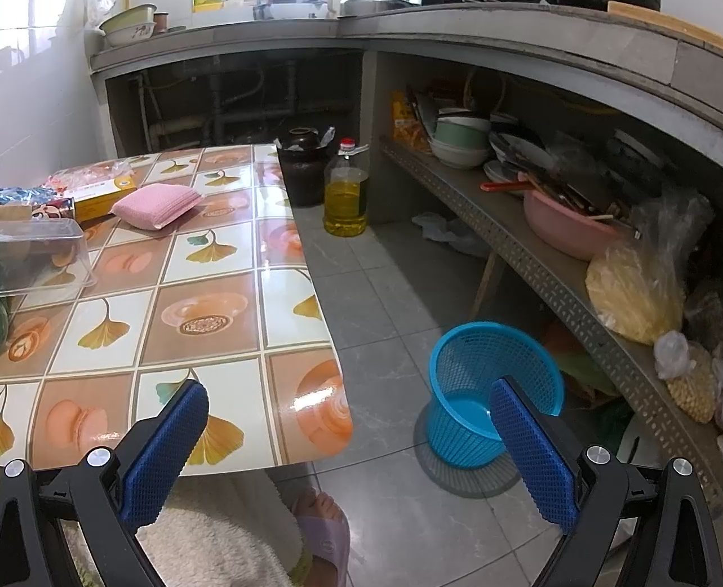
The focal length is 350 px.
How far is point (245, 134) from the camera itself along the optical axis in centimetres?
144.5

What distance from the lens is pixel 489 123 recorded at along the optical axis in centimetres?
80.9

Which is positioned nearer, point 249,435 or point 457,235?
point 249,435

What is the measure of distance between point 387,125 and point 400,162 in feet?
0.602

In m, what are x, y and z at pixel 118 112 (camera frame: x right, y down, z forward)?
(-0.979, -0.729, 0.998)

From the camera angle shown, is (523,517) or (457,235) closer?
(523,517)

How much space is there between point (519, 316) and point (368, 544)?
73.7cm

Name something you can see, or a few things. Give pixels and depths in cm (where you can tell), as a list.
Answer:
- blue basket [483,395]
- cluttered shelf [539,266]: 56.0 cm
- oil bottle [345,196]: 119.2 cm

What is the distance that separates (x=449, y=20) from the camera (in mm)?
480

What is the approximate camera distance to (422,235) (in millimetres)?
1297

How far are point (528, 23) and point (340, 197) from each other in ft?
3.029

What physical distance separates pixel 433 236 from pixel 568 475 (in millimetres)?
1227

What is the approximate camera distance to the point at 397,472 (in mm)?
626

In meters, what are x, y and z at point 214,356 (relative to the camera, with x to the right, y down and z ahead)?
(-0.102, 0.044, 0.225)

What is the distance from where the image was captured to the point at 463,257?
1.202 metres

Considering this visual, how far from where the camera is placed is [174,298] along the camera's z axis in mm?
270

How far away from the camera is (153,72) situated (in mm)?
1167
